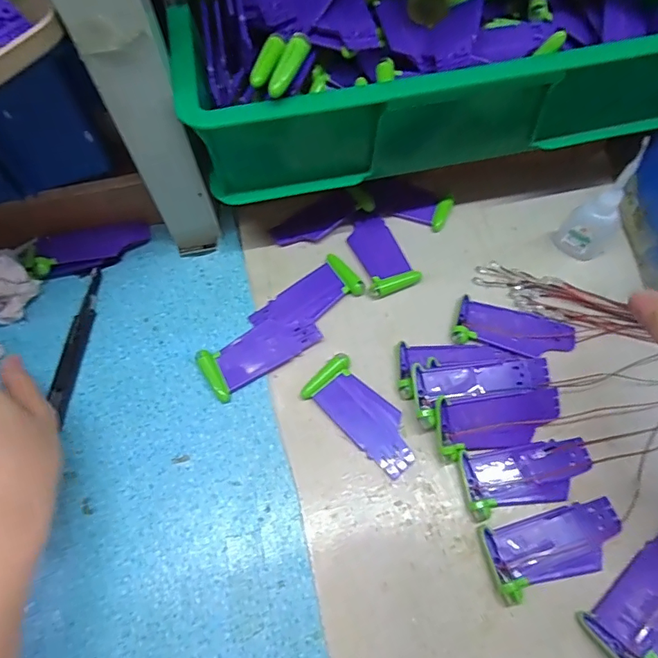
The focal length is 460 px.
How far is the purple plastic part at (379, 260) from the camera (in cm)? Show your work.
Endpoints: (361, 212), (397, 292)
Real span ≈ 7.3 cm
Span in pixels = √((397 - 361)² + (292 - 212)²) = 88 px
Depth = focal length · real span / span in pixels = 460 · 7.3 / 88 = 38.2 cm
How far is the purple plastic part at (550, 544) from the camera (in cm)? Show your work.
Endpoints: (488, 566), (621, 525)
Real span ≈ 8.7 cm
Span in pixels = √((621 - 488)² + (566 - 525)²) = 139 px
Depth = focal length · real span / span in pixels = 460 · 8.7 / 139 = 28.8 cm
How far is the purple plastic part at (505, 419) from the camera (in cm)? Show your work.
Endpoints: (436, 430), (558, 415)
Real span ≈ 8.6 cm
Span in pixels = √((558 - 436)² + (430 - 415)²) = 123 px
Depth = focal length · real span / span in pixels = 460 · 8.6 / 123 = 32.2 cm
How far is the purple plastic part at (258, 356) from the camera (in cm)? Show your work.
Endpoints: (212, 391), (314, 323)
Real span ≈ 9.4 cm
Span in pixels = √((314 - 212)² + (391 - 323)²) = 123 px
Depth = focal length · real span / span in pixels = 460 · 9.4 / 123 = 35.2 cm
